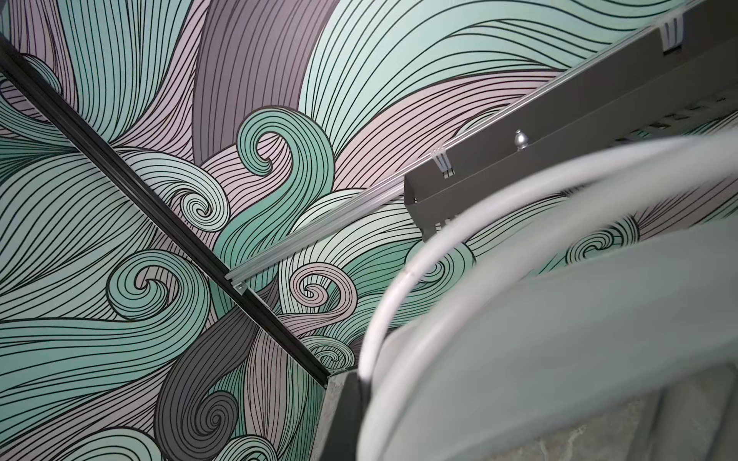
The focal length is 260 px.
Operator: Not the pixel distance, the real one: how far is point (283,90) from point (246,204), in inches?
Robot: 9.1 in.
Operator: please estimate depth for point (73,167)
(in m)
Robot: 0.478 m.
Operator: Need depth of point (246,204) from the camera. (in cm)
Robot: 54.3 cm.
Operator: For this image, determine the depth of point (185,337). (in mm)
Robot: 527 mm.
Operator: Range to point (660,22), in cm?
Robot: 30.0 cm.
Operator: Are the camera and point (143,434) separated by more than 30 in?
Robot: Nope.
